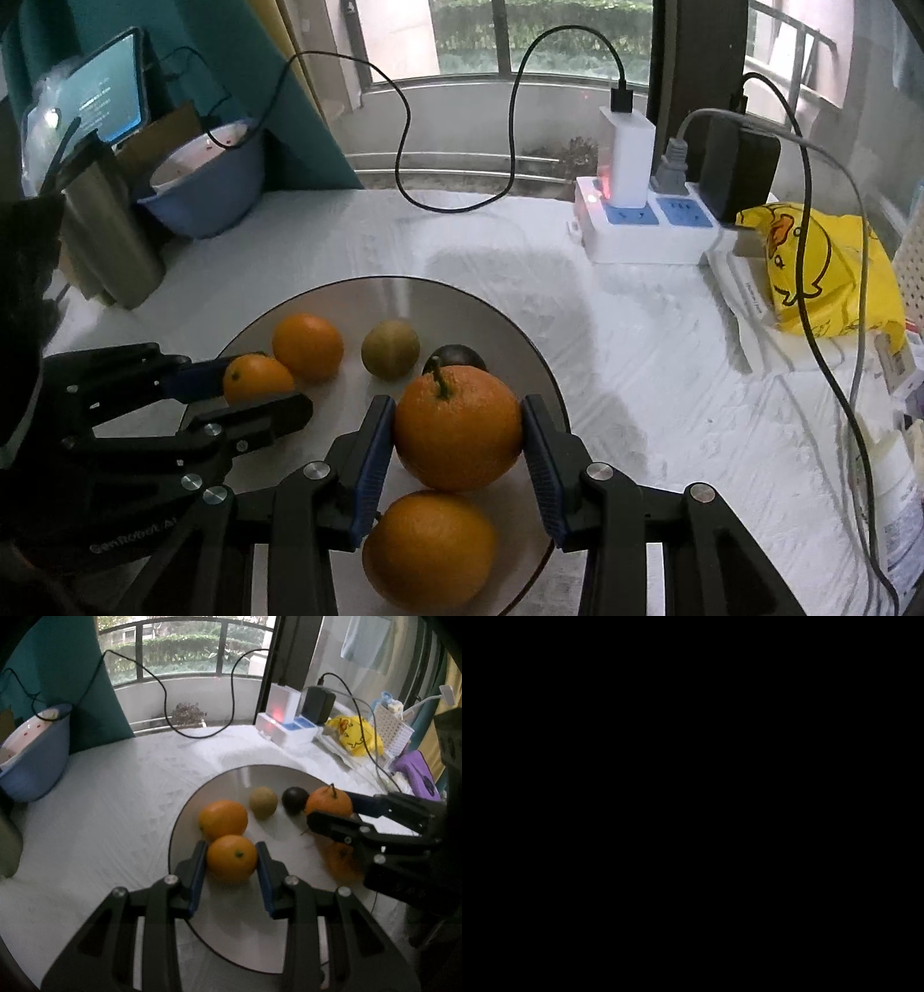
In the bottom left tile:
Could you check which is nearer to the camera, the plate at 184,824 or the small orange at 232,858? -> small orange
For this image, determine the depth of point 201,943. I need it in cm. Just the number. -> 9.2
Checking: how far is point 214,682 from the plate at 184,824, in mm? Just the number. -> 1683
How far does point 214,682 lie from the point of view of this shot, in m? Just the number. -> 1.365
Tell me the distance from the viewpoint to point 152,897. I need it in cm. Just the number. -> 6.2
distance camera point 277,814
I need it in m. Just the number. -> 0.161
